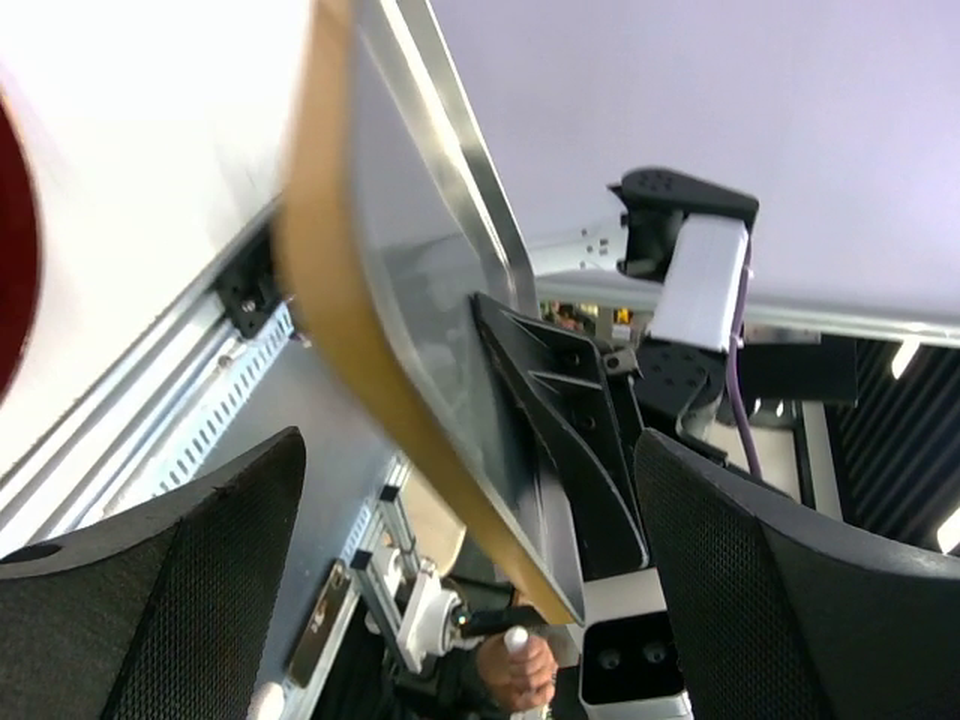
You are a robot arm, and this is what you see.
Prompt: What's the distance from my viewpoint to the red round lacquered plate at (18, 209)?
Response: 308 mm or so.

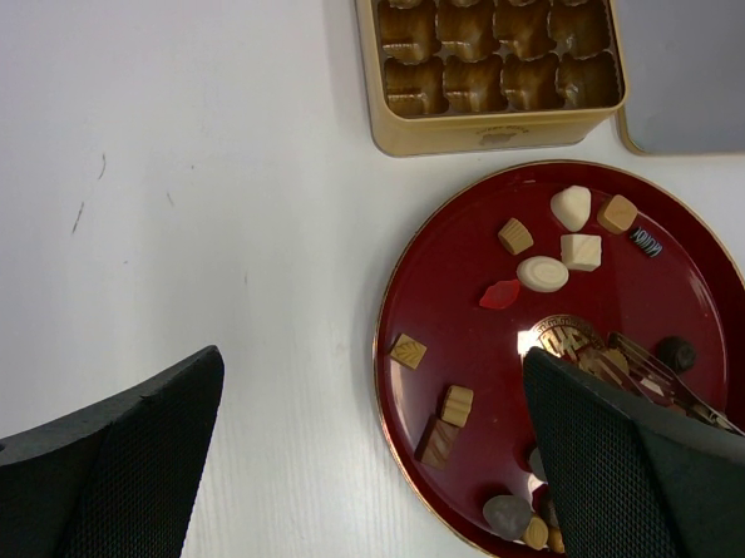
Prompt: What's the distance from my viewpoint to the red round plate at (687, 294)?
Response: 395 mm or so.

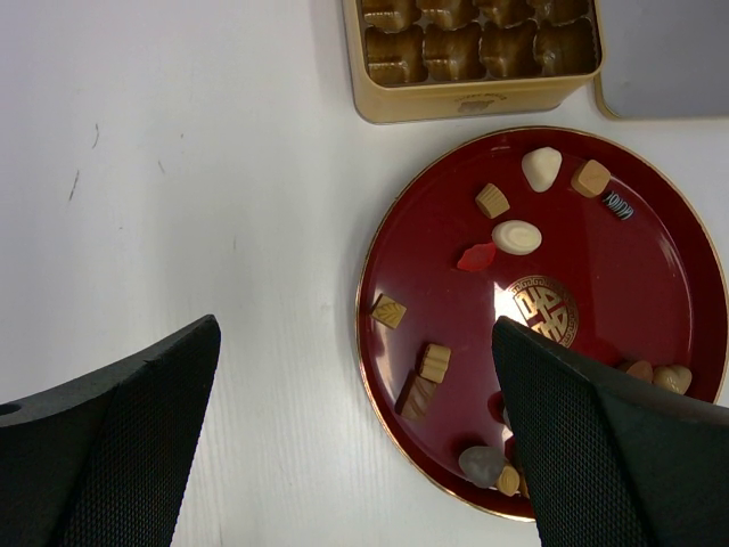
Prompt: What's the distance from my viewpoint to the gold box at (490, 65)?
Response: 355 mm or so.

